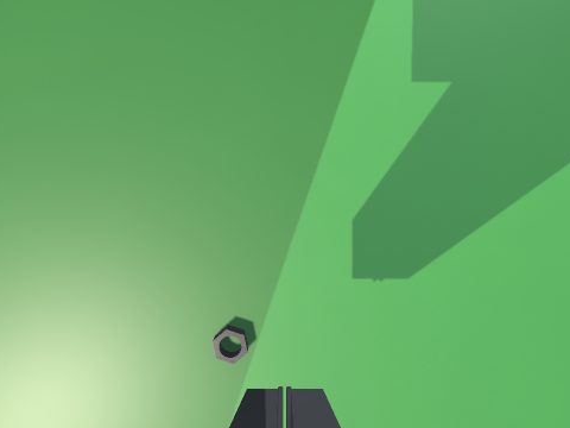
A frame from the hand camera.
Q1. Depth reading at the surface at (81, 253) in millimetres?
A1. 182 mm

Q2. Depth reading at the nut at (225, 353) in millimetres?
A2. 183 mm

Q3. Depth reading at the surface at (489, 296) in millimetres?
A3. 183 mm

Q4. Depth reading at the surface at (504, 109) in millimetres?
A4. 176 mm

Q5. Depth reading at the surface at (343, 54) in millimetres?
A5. 174 mm

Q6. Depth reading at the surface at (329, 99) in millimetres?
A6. 176 mm

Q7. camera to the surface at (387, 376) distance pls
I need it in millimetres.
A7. 187 mm

